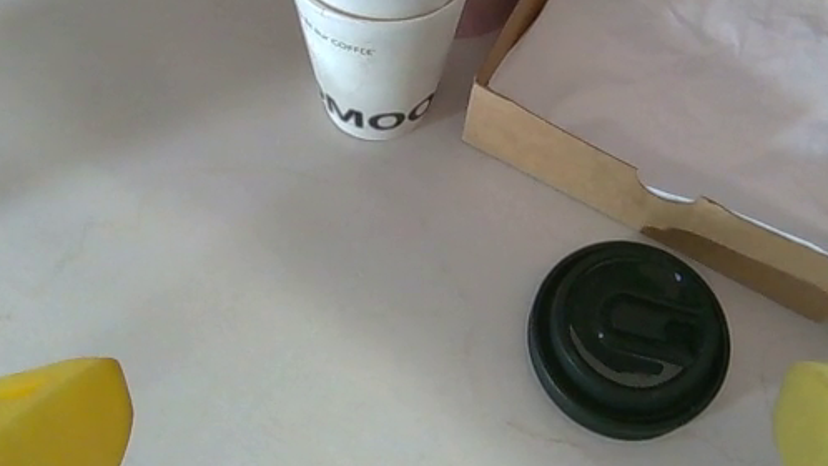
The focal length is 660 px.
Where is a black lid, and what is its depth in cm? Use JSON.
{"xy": [630, 337], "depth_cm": 28.5}
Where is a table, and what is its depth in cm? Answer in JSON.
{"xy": [167, 262], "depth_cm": 32.0}
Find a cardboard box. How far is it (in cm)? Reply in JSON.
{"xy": [714, 94], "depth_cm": 36.3}
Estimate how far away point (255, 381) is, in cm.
29.5
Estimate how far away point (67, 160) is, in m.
0.344
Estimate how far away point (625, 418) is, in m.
0.278
